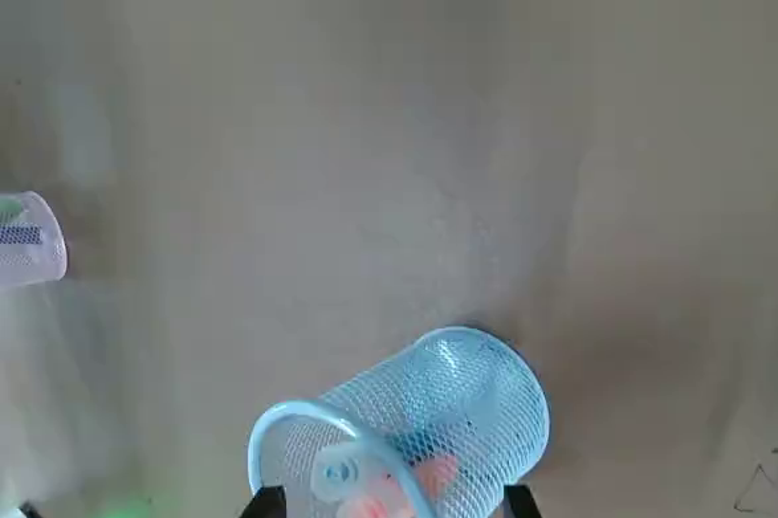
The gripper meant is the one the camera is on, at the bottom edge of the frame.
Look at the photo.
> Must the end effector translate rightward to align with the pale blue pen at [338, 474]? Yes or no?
No
